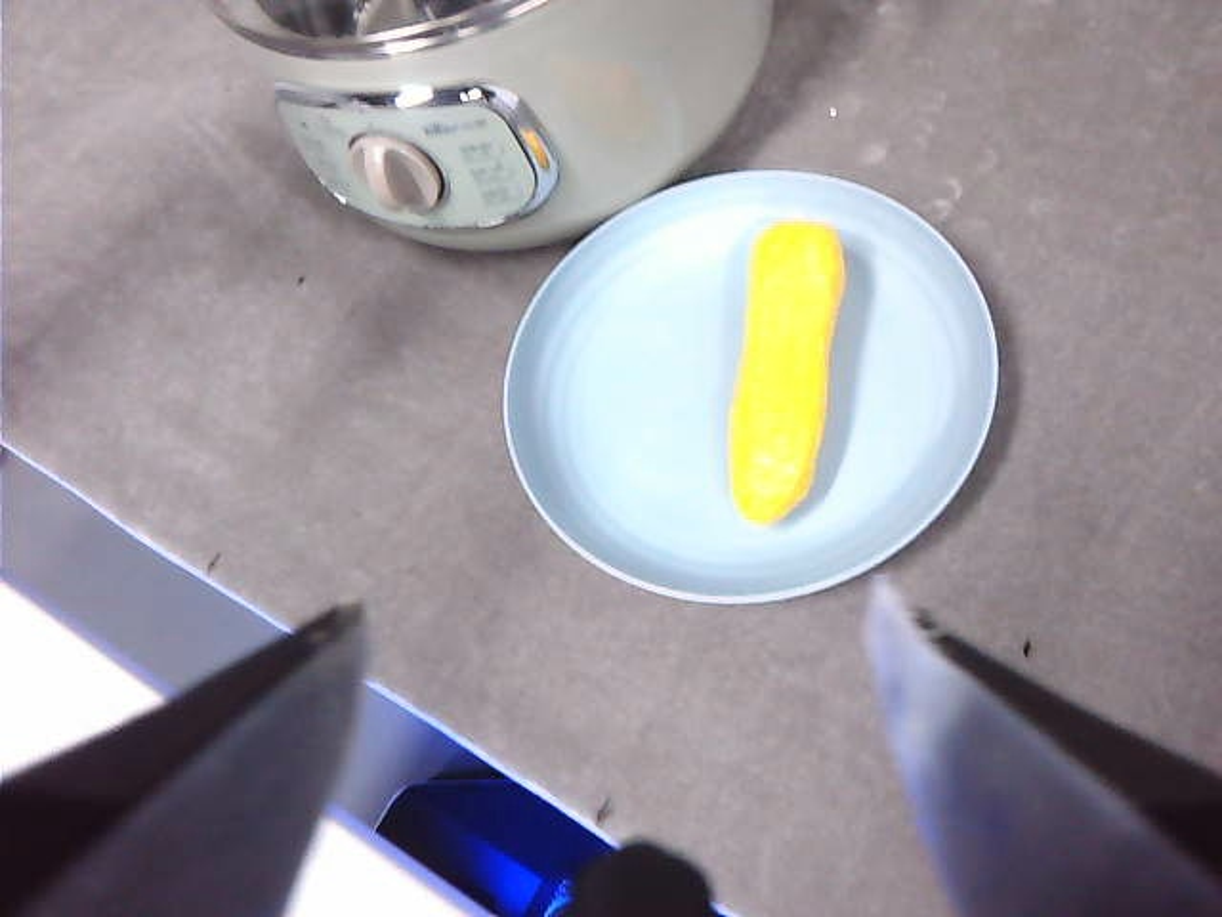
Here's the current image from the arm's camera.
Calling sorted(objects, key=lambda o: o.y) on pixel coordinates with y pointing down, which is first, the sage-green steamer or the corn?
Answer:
the sage-green steamer
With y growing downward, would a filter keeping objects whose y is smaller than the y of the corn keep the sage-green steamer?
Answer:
yes
